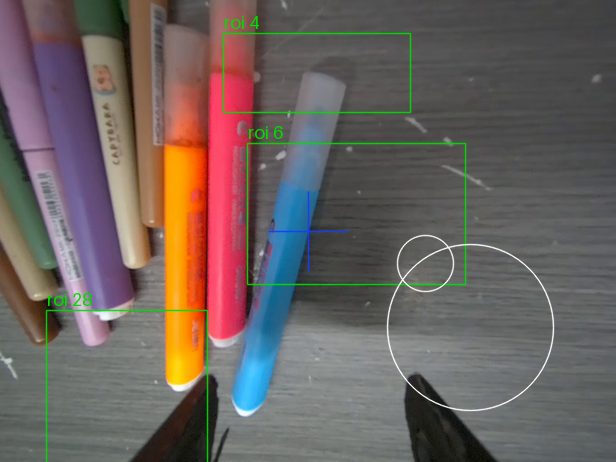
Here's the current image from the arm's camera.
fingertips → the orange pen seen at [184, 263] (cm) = 6
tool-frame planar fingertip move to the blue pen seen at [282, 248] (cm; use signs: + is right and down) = [-1, -3]
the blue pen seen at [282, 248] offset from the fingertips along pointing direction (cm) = 3
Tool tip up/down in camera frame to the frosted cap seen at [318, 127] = up
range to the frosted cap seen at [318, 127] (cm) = 10
